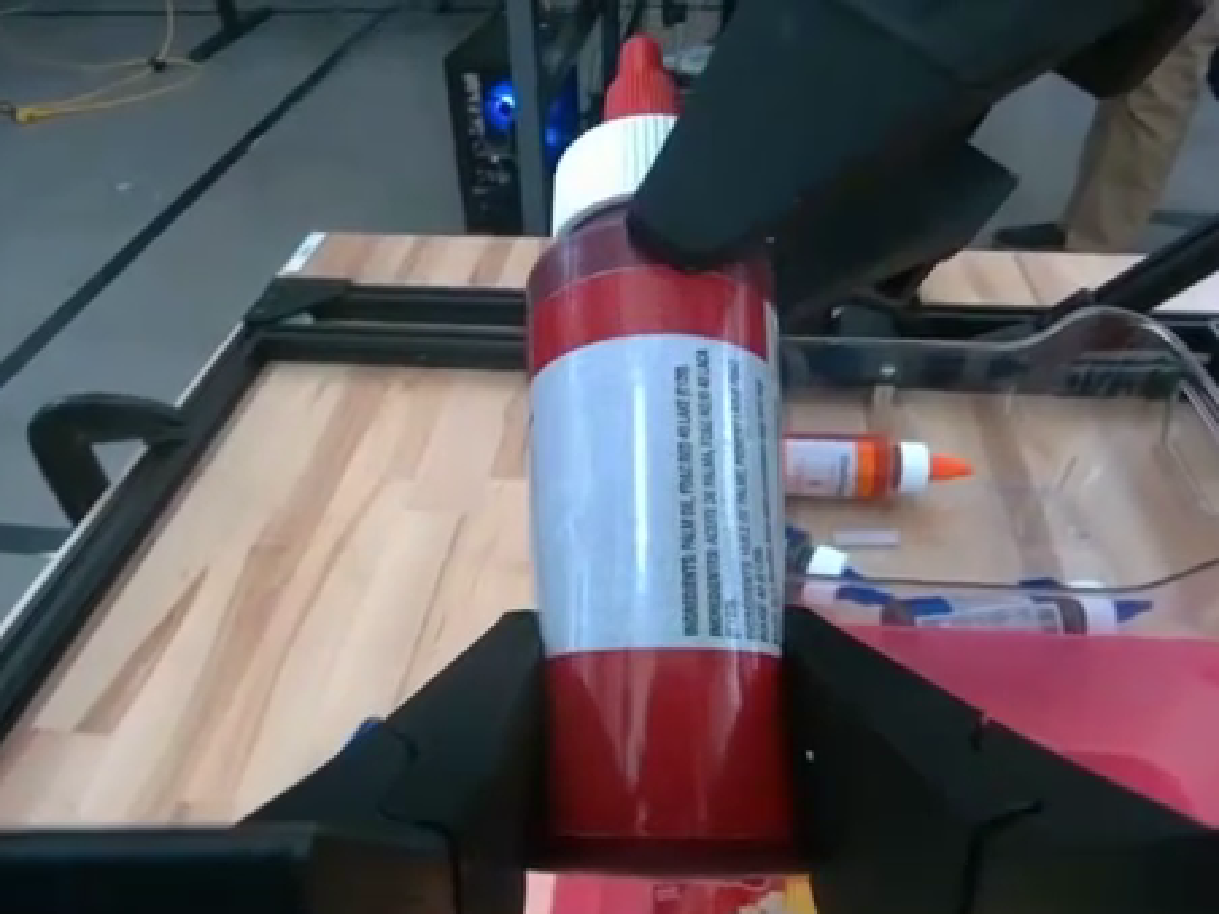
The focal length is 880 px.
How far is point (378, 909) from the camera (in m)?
0.04
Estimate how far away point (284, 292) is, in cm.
65.3
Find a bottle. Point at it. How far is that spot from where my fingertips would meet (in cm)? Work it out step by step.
Where the fingertips would meet: pixel (664, 646), depth ≈ 11.0 cm
Bottle: pixel (659, 502), depth ≈ 9.7 cm
Forward = object depth − fingertip depth = 9.7 − 11.0 = -1.3 cm
Right of the fingertips ≈ -0.2 cm
Down from the fingertips ≈ -1.8 cm
Total distance = √(forward² + right² + down²) = √((-1.3)² + (-0.2)² + (-1.8)²) = 2.2 cm
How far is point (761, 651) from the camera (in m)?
0.10
